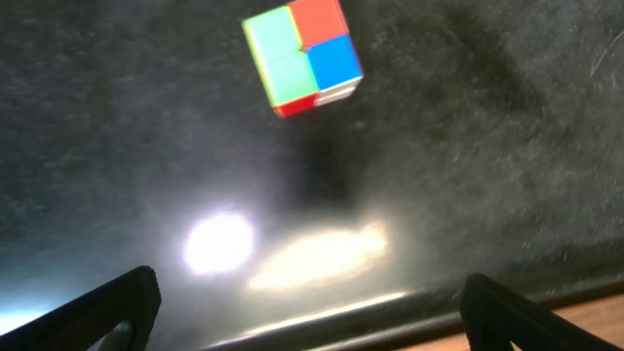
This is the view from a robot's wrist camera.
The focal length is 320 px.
In the gripper frame, what is the left/right and up/down move toward the cube located at (297, 34)? [centimetres] Answer in JSON. Positive means left and up. Answer: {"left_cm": 0.9, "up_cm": 6.1}
how far do I still have to push forward to be even with the cube located at (297, 34)
[centimetres] Answer in JSON. Answer: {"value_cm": 11.5}
